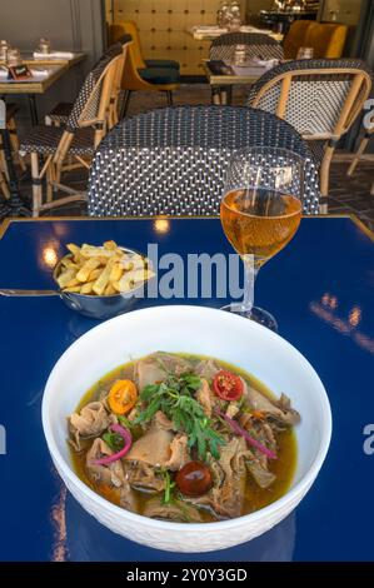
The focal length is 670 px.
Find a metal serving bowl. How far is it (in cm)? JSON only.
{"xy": [99, 302], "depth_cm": 65.6}
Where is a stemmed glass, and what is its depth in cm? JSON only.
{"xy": [260, 214], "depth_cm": 65.2}
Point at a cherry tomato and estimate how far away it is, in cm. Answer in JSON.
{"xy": [194, 479], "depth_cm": 46.8}
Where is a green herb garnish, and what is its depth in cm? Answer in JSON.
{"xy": [181, 410], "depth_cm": 48.8}
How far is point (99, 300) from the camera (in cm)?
65.5
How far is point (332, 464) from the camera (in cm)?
54.6
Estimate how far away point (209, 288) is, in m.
0.75
